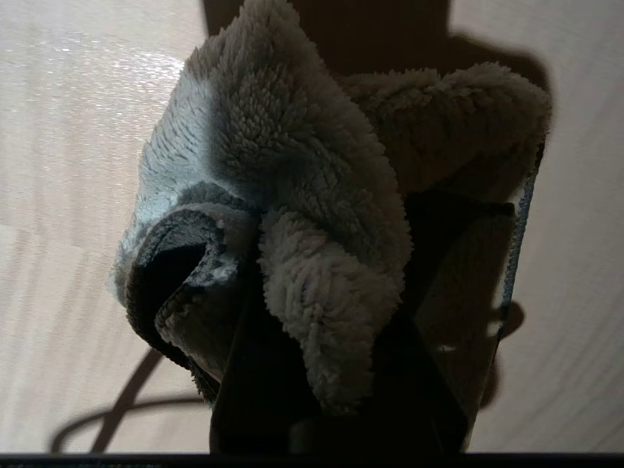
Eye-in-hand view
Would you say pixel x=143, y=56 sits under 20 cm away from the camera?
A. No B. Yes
B. Yes

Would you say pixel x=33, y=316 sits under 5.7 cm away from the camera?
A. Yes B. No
B. No

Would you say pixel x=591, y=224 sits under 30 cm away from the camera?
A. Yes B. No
A. Yes

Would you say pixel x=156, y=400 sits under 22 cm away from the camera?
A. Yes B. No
A. Yes

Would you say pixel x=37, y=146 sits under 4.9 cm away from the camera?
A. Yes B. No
B. No

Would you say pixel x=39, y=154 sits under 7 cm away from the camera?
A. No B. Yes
A. No

